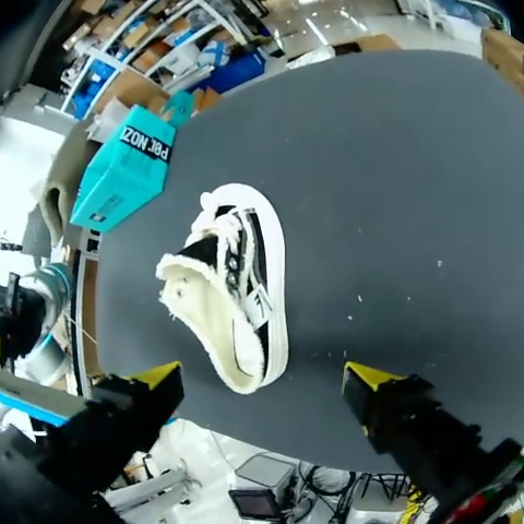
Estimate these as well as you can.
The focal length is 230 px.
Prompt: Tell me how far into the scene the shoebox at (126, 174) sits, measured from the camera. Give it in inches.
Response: Estimated at 15.0 in.

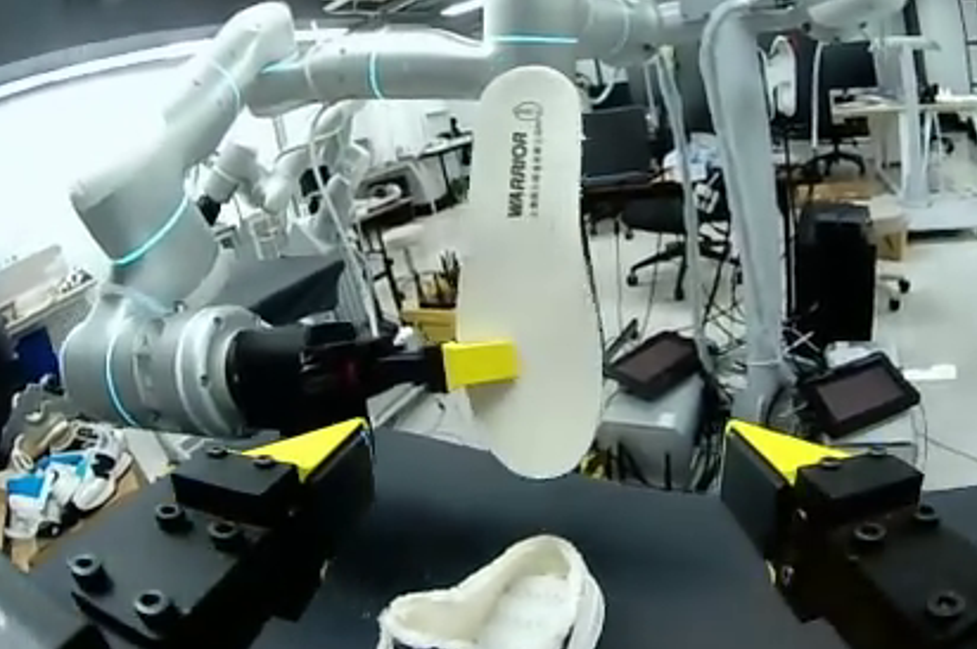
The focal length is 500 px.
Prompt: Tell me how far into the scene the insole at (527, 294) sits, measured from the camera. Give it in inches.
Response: Estimated at 11.2 in.

